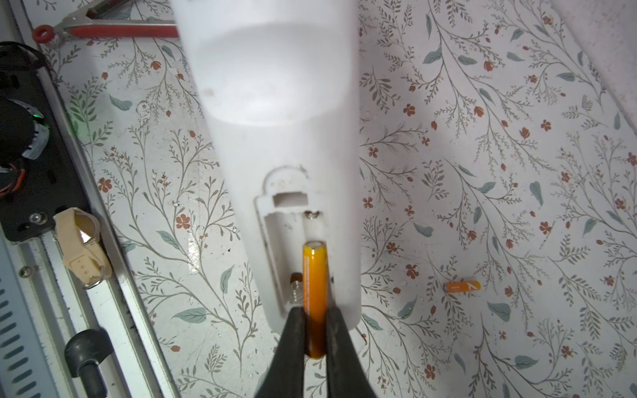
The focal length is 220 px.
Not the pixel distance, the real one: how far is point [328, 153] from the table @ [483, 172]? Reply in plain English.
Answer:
The straight-line distance between point [328, 153] and the table @ [483, 172] is 33 cm.
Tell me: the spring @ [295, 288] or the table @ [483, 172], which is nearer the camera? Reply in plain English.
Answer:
Checking the spring @ [295, 288] against the table @ [483, 172], the one with less depth is the spring.
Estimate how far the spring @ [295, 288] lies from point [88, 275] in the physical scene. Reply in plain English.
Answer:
The spring @ [295, 288] lies at a distance from point [88, 275] of about 23 cm.
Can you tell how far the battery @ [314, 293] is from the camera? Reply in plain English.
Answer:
From the viewpoint of this photo, the battery @ [314, 293] is 8 cm away.
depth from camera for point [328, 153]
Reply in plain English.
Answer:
Measured from the camera, point [328, 153] is 7 cm away.
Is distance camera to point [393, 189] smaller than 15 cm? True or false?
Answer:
False.
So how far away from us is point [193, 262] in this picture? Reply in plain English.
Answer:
The distance between the lens and point [193, 262] is 24 cm.
